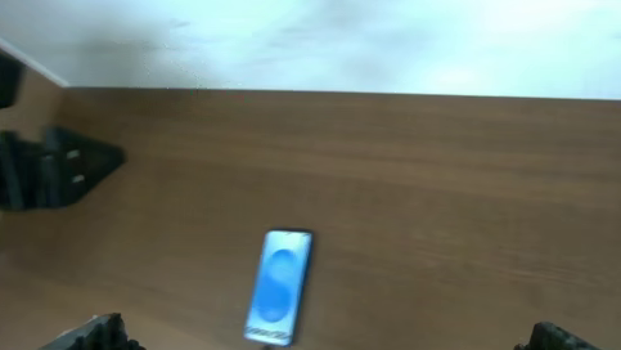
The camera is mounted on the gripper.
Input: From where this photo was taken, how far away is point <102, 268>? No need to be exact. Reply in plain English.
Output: The estimated depth of point <102, 268> from the camera is 75 centimetres.
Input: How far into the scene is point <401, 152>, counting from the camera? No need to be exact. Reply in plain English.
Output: The camera is separated from point <401, 152> by 61 centimetres.
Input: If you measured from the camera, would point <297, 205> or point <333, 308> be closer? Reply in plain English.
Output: Between point <297, 205> and point <333, 308>, the lens is nearest to point <333, 308>.
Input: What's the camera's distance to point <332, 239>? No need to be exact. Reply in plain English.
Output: The distance from the camera to point <332, 239> comes out to 59 centimetres.
